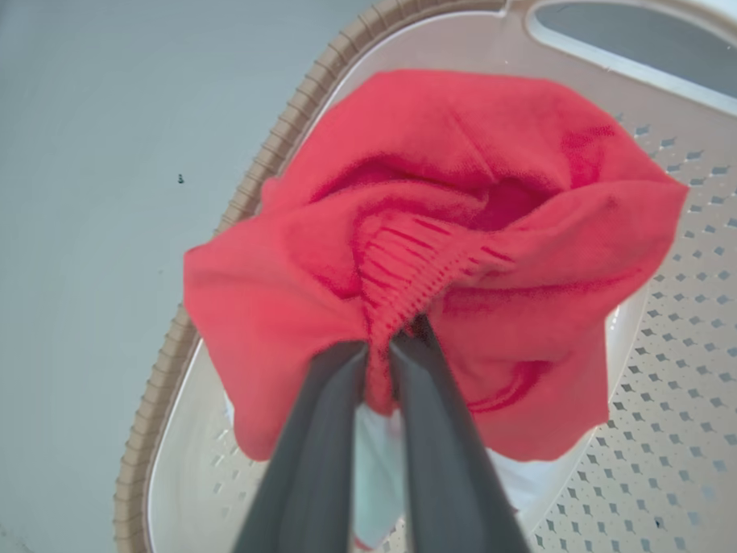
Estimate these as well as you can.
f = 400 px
The spot at pixel (699, 525) — depth? I need it in m. 0.148
If you stretched a string from the spot at pixel (627, 455) straight to the spot at pixel (68, 183), how long would it be? I need it in m. 0.479
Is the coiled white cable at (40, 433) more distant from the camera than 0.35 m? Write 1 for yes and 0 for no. Coiled white cable not visible
Give the pixel coordinates of the cream basket. (718, 345)
